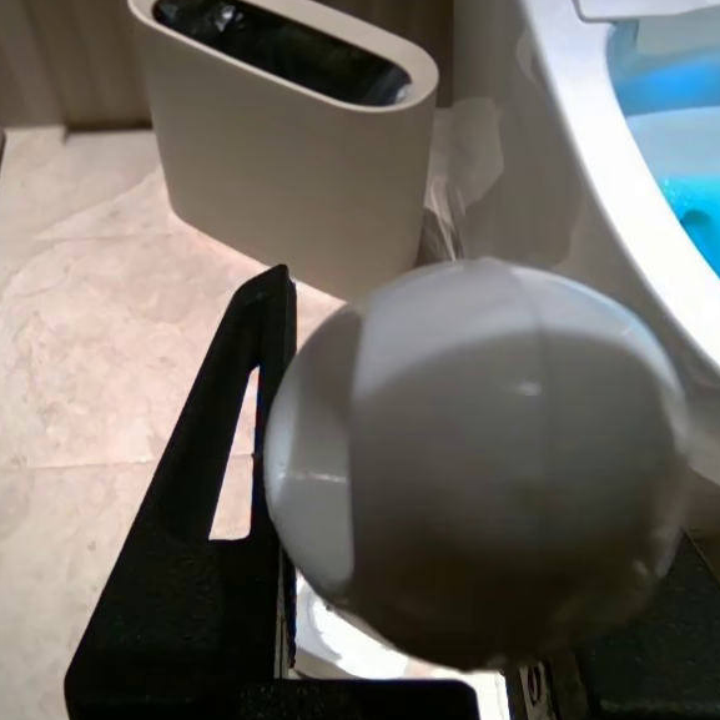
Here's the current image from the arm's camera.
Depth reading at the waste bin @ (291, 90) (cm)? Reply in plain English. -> 71.7cm or so.
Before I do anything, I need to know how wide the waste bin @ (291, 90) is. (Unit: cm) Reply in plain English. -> Approximately 30.4cm.
